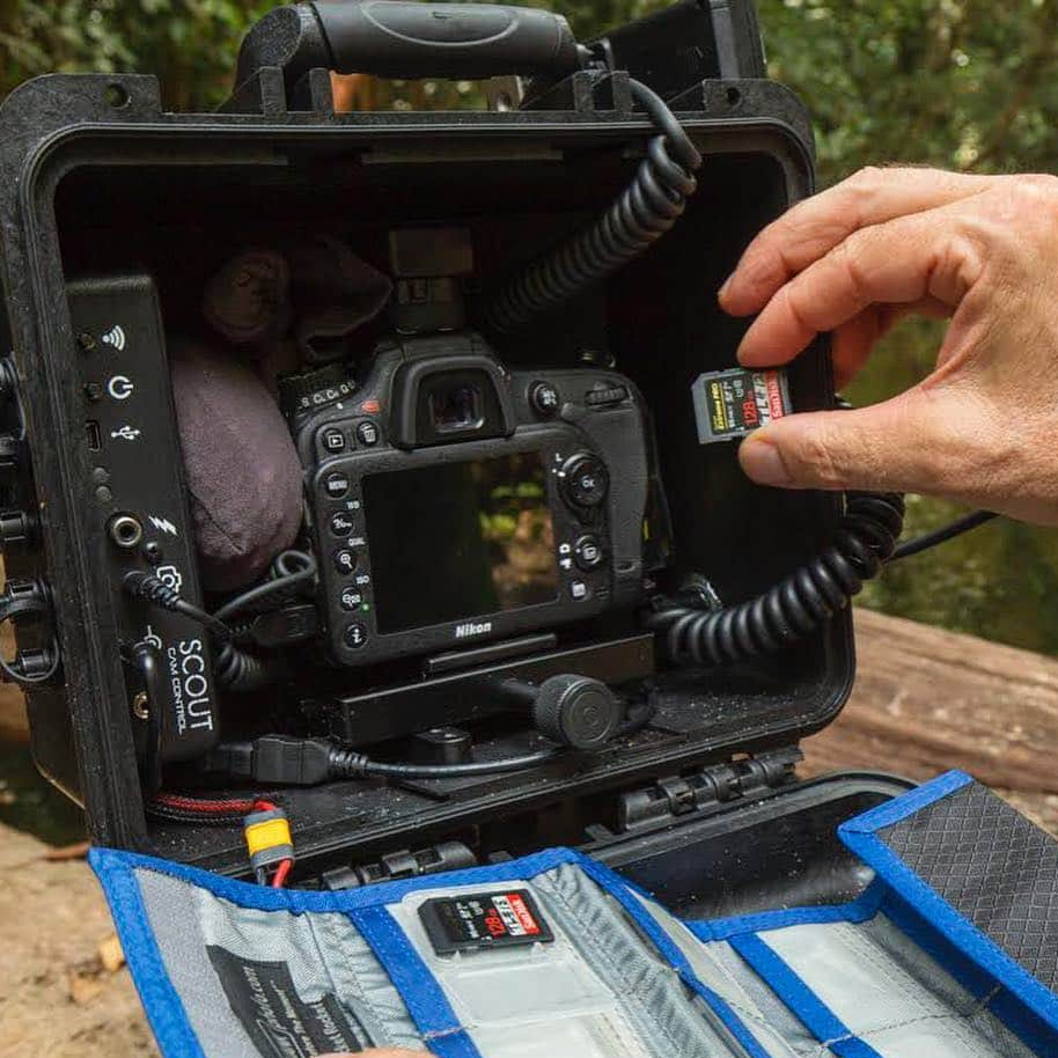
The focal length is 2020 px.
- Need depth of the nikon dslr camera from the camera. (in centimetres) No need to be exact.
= 75
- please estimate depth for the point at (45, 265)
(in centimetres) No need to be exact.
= 62
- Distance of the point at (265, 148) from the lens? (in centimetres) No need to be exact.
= 64
